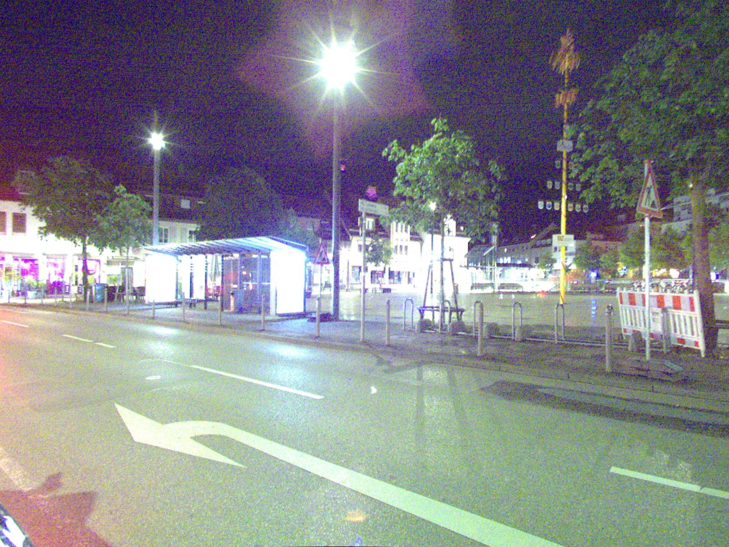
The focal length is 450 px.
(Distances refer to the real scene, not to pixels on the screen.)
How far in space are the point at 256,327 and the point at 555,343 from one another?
763 cm

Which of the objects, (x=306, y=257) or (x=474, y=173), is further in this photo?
(x=306, y=257)

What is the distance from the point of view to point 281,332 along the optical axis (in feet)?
37.6

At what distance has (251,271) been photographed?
18058mm

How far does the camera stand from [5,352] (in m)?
8.64

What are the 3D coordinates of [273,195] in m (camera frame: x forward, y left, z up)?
(34.83, 7.08, 5.86)

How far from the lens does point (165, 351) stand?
348 inches

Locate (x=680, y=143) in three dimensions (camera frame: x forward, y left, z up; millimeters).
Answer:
(8196, -5489, 2195)

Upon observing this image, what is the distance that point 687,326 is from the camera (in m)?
8.31

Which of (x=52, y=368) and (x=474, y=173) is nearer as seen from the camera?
(x=52, y=368)

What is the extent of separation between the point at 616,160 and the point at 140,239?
21551 mm

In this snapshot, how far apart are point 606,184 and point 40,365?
1077 centimetres

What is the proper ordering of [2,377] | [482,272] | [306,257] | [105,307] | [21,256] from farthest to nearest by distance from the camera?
1. [482,272]
2. [21,256]
3. [105,307]
4. [306,257]
5. [2,377]

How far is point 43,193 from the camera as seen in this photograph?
24.4 m

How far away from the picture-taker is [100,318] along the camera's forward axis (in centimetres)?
1641

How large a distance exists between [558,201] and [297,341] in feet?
59.6

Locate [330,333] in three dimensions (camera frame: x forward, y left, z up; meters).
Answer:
(11.24, 0.86, -1.44)

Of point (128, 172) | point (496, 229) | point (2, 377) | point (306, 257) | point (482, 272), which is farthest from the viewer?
point (482, 272)

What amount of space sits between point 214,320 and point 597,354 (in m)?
11.2

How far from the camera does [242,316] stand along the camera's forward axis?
16336mm

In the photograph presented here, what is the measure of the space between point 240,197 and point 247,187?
2.76 m

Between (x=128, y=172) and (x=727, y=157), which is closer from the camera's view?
(x=727, y=157)

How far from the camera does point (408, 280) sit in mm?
63511
